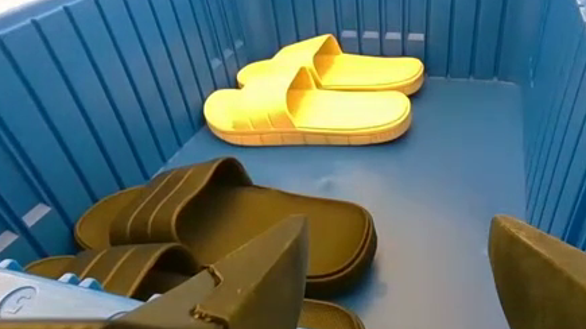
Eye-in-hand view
<question>Cutting away the image from the bottom up, is the black slide at x=200, y=209 gone before the textured footbed at x=325, y=318?
Options: yes | no</question>
<answer>no</answer>
<question>If you slide a card upward over the picture from the bottom, which of the textured footbed at x=325, y=318 or the black slide at x=200, y=209 disappears later?
Options: the black slide | the textured footbed</question>
<answer>the black slide</answer>
<question>If the black slide at x=200, y=209 were moved to the opposite side of the gripper, would it then be to the left of the gripper from the camera's view?
Options: yes | no</question>
<answer>no</answer>
<question>Panning a tight window horizontally from the black slide at x=200, y=209 toward the textured footbed at x=325, y=318: is that a pan to the right or left?
Options: left | right</question>
<answer>right</answer>
